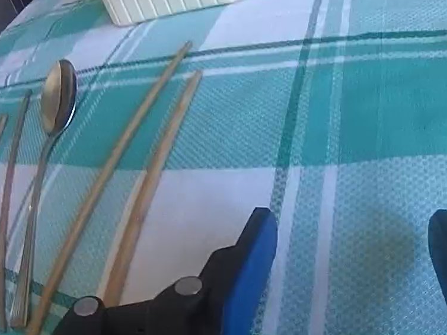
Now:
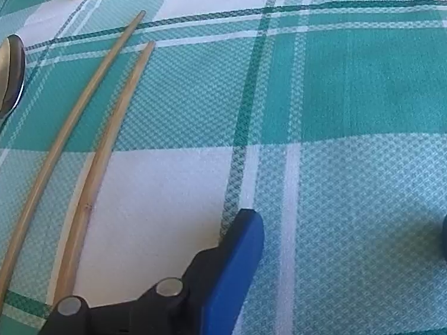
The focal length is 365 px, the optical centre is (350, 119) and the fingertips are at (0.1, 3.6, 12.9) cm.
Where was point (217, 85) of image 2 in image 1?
[261, 111]
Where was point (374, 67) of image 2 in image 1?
[406, 95]
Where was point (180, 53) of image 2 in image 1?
[226, 81]
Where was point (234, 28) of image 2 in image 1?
[276, 59]
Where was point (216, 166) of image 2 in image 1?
[260, 185]
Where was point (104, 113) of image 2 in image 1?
[154, 135]
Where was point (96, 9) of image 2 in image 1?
[144, 38]
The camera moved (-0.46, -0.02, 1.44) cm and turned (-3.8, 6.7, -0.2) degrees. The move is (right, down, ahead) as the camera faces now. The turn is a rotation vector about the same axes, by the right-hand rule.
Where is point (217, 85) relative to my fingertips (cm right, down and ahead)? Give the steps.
In image 1: (261, 111)
Lens distortion: small
Corrected for the turn = (261, 111) rotated by (3.8, -6.7, 0.2) degrees = (214, 86)
Shift in x = 214 - 217 = -3 px, too small to triangulate
Depth by eye: about 16.7 cm
Right of the camera: about -6.4 cm
Down from the camera: about -1.6 cm
Offset = (right, down, depth) - fingertips = (-6.4, -1.6, 16.7) - (0.1, 3.6, 12.9) = (-6.5, -5.2, 3.8) cm
Would the fingertips close on that exact spot? no
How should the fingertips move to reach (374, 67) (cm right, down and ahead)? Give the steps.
In image 1: (406, 95)
Lens distortion: small
Corrected for the turn = (406, 95) rotated by (3.8, -6.7, 0.2) degrees = (363, 71)
Shift in x = 363 - 374 = -11 px
Pixels from centre = 363 - 350 = 13 px
Depth = (focal length * move right - pixels from centre * move ahead) / shift = (365 * (-0.46) - 13 * 1.44) / (-11) = (-167.9 - 18.72) / (-11) = -186.62 / (-11) = 17.0 cm
Right of the camera = (x - centre x) * depth / focal length = (374 - 350) * 17.0 / 365 = 1.1 cm
Down from the camera = (y - centre y) * depth / focal length = (67 - 119) * 17.0 / 365 = -2.4 cm
Offset = (right, down, depth) - fingertips = (1.1, -2.4, 17.0) - (0.1, 3.6, 12.9) = (1.0, -6.0, 4.1) cm
Would the fingertips close on that exact spot? no
